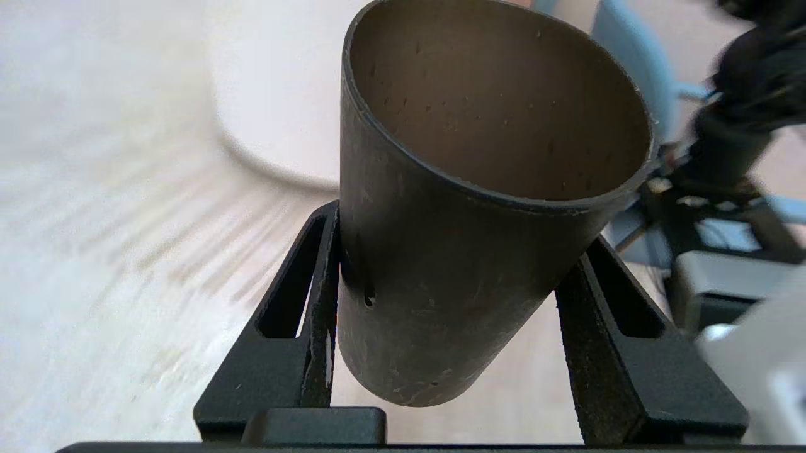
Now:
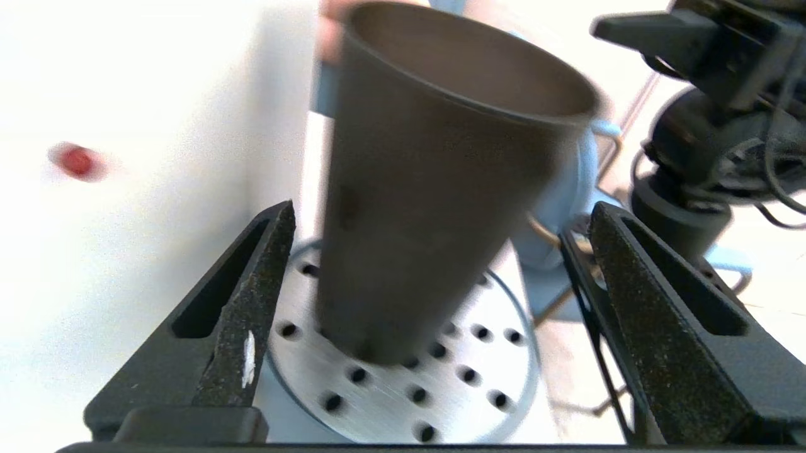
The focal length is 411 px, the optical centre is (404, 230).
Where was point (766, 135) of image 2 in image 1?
[804, 60]
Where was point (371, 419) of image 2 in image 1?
hidden
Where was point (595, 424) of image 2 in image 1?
hidden
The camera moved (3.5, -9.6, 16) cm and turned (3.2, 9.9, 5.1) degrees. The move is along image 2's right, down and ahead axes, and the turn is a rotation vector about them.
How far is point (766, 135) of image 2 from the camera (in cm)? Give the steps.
In image 1: (804, 60)
Lens distortion: small
With the camera's turn undone = (804, 60) rotated by (-3.2, -9.9, -5.1) degrees = (666, 79)
Disparity in x = 666 − 766 = -100 px
Pixels from centre = 666 − 404 = 262 px
Depth = (focal length × move right − pixels from centre × move ahead) / disparity = (411 × 3.5 − 262 × 16) / (-100) = (1438.5 − 4192) / (-100) = -2753.5 / (-100) = 27.5 cm
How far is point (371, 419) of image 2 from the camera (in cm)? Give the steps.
In image 1: hidden, so can't triangulate
Estimated depth ≈ 15.2 cm
